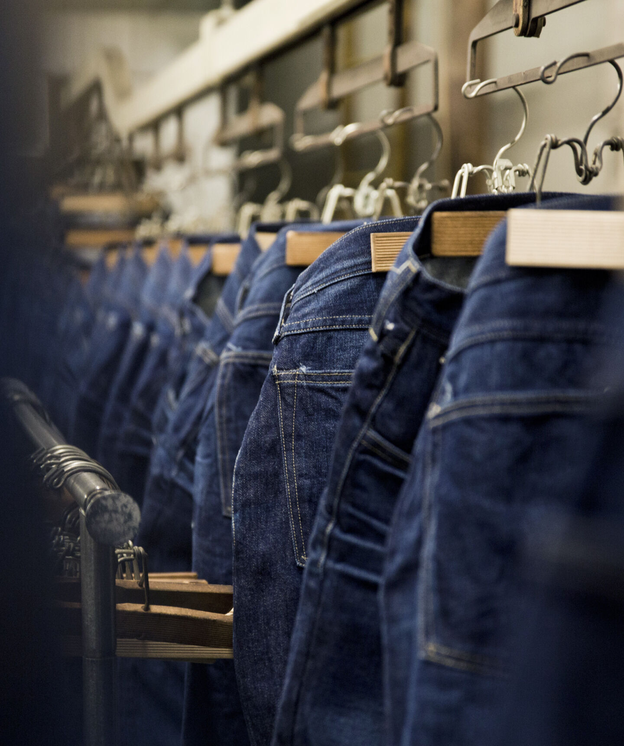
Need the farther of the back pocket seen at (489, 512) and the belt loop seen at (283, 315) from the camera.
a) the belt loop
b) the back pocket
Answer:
a
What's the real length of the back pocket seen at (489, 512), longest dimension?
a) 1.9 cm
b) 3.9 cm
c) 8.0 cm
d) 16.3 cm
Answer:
d
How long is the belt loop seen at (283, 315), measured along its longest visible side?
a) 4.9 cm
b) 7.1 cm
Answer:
a
